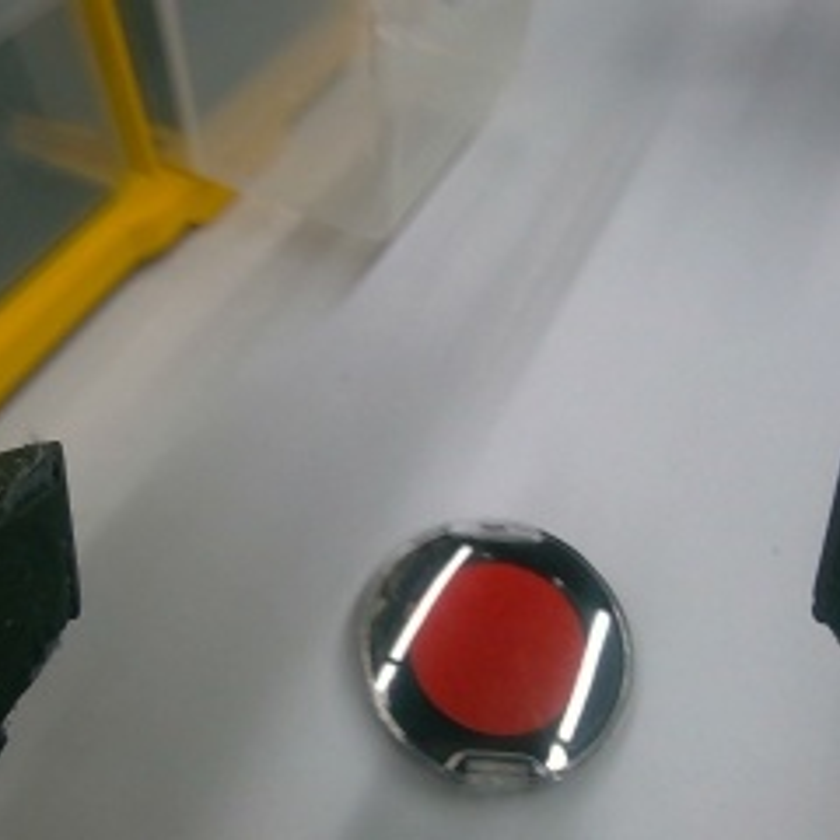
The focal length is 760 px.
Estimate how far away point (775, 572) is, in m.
0.195
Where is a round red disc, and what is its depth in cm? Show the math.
Location: (498, 642)
Opposite edges: (468, 727), (530, 571)
Size in the image = √((530 - 468)² + (727 - 571)²) = 168 px
True size ≈ 4.0 cm
Distance = focal length × true size / size in the image = 760 × 4.0 / 168 = 18.1 cm
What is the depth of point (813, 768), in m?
0.169
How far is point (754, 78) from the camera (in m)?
0.327
